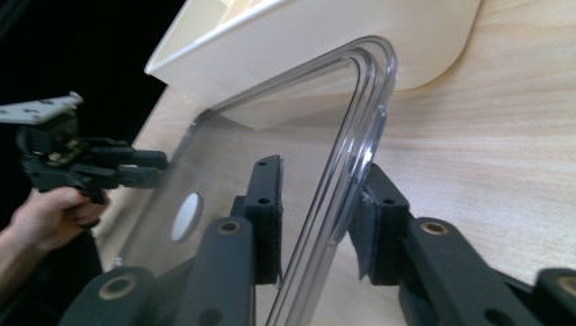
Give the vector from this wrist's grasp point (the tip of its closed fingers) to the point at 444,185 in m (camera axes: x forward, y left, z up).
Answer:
(0.006, -0.055, -0.003)

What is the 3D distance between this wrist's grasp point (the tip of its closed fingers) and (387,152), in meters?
0.053

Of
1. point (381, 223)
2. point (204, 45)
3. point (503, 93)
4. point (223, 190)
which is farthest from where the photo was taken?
point (223, 190)

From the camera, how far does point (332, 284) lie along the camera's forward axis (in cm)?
13.0

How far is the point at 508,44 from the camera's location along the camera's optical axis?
12.7 centimetres

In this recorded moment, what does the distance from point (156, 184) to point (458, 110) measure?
0.295 m

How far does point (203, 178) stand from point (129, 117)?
1.125 m

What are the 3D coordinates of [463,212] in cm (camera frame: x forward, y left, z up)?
(10.9, -6.6, -1.9)

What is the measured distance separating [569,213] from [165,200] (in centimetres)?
31.5

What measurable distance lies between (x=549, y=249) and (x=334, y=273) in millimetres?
75

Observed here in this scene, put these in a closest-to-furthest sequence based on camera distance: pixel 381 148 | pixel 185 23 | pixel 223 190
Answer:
pixel 381 148, pixel 223 190, pixel 185 23

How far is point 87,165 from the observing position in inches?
13.16

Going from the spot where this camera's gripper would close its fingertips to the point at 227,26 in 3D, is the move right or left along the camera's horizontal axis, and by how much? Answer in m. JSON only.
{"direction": "left", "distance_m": 0.040}

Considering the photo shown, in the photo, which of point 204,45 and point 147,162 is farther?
point 147,162

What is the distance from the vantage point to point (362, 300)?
4.72 inches

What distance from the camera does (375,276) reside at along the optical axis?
0.079 metres

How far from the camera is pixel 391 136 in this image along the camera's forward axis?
0.147 metres

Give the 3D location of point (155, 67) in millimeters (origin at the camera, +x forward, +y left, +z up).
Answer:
(270, 121, 88)

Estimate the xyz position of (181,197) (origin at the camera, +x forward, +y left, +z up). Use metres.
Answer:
(0.291, 0.105, -0.035)

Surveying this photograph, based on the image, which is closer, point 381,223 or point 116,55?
point 381,223

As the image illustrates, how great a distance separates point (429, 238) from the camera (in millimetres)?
67

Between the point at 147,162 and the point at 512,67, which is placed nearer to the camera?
the point at 512,67

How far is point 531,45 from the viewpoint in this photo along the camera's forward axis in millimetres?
120

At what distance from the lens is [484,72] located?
0.424ft

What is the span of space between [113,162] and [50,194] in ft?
0.221

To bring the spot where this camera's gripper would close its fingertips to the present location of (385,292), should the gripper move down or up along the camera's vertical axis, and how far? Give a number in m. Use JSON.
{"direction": "down", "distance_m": 0.044}

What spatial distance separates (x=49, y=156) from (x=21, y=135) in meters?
0.032
